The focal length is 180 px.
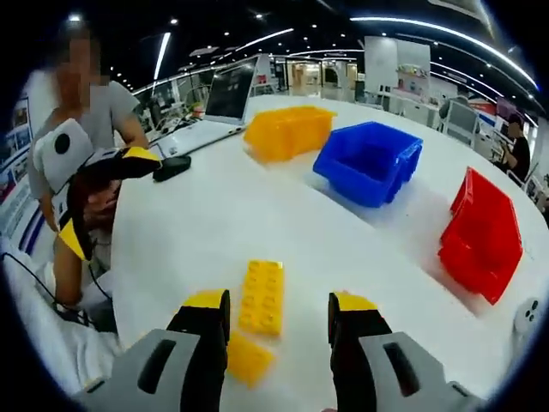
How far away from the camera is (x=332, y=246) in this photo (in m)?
0.18

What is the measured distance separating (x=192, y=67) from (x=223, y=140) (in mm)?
5567

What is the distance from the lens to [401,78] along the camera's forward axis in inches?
86.56

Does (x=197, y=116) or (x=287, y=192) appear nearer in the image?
(x=287, y=192)

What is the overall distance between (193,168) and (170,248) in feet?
0.70

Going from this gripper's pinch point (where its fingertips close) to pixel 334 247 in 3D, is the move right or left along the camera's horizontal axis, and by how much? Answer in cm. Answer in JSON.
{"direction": "right", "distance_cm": 4.9}

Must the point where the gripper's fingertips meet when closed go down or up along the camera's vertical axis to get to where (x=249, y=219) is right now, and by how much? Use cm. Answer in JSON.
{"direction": "up", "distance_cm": 4.0}

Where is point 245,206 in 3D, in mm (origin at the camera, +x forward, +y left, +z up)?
(245, 45, 1)

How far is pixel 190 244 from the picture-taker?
0.20 m

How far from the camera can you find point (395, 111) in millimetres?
3337

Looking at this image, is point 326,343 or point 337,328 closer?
point 337,328

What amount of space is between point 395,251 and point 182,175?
0.39 m

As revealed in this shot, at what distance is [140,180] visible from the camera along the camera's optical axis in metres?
0.36

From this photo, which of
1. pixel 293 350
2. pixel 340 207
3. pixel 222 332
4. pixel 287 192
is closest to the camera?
pixel 222 332

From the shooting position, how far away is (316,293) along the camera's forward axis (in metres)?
0.15

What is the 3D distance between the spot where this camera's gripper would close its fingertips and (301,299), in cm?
3.2

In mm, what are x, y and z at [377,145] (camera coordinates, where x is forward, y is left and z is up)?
(290, -187, 117)

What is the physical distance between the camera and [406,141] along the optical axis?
241 mm

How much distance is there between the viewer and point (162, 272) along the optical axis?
17.0 cm

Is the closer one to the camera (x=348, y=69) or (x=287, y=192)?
(x=287, y=192)

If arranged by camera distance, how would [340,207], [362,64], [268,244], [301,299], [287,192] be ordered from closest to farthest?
[301,299], [268,244], [340,207], [287,192], [362,64]

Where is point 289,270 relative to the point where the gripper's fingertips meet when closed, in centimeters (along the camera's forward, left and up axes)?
(4.0, 0.1, -0.6)

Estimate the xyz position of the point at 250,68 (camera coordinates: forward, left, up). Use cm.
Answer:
(43.0, 8.7, 42.7)

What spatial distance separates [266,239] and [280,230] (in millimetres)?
21

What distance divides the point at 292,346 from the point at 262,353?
0.098ft

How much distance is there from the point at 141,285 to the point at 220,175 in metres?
0.23

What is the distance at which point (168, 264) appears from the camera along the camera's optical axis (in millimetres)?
178
